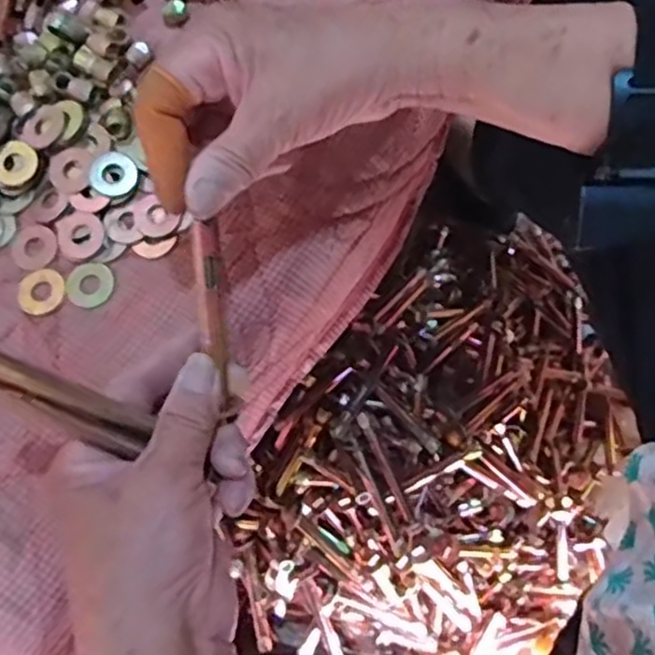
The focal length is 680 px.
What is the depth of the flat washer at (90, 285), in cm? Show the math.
Edge pixels: (65, 285), (115, 285)
Actual span ≈ 2.6 cm
Apparent span = 115 − 65 = 50 px
Depth = focal length × actual span / apparent span = 680 × 2.6 / 50 = 35.4 cm
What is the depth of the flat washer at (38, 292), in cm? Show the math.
Edge pixels: (42, 269), (42, 316)
Actual span ≈ 2.4 cm
Apparent span = 316 − 269 = 47 px
Depth = focal length × actual span / apparent span = 680 × 2.4 / 47 = 34.7 cm
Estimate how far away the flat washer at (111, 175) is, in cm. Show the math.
Edge pixels: (88, 176), (139, 176)
Actual span ≈ 2.7 cm
Apparent span = 139 − 88 = 51 px
Depth = focal length × actual span / apparent span = 680 × 2.7 / 51 = 36.0 cm
